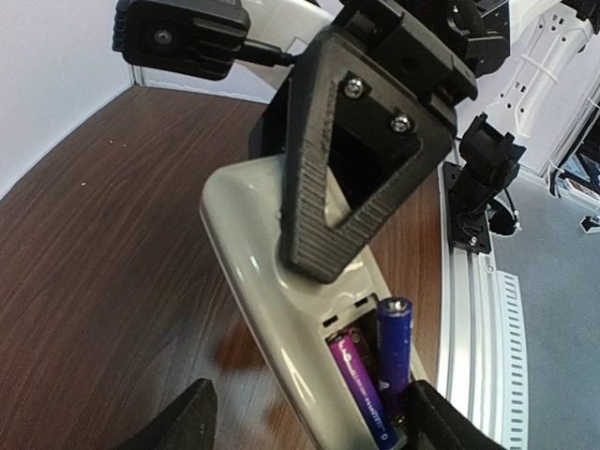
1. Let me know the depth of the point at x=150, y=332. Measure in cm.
about 28.7 centimetres
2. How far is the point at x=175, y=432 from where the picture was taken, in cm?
about 6.2 centimetres
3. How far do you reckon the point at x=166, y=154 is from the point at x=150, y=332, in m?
about 0.299 metres
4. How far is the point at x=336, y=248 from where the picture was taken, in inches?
about 3.4 inches
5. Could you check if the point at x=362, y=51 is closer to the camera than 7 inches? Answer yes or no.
yes
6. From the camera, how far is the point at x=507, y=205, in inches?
about 18.9 inches
